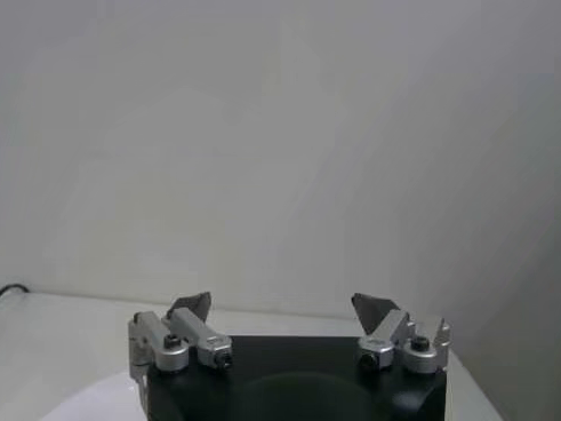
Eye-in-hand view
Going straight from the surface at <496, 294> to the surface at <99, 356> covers 57 centimeters.
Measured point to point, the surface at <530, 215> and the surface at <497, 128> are 14 centimeters apart.
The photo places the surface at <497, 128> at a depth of 53 centimeters.
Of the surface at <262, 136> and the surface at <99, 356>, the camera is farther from the surface at <262, 136>.
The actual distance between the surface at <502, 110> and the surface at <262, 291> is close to 43 centimeters.
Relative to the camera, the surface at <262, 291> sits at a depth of 59 centimeters.
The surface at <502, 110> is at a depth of 52 centimeters.
